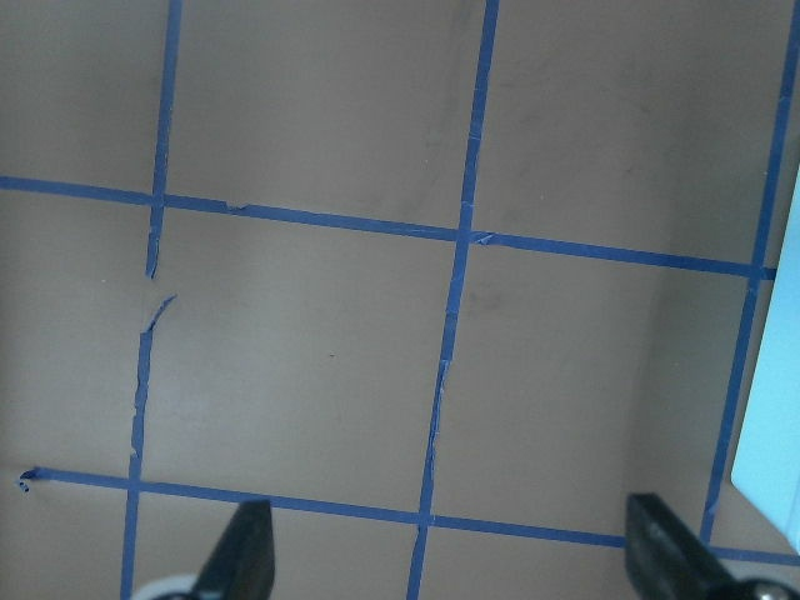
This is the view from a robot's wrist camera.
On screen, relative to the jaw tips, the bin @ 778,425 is higher.
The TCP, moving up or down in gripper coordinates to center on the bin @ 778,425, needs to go 6.0 centimeters down.
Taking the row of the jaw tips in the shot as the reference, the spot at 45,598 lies below it.
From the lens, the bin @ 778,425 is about 42.8 centimeters away.
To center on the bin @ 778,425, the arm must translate right.
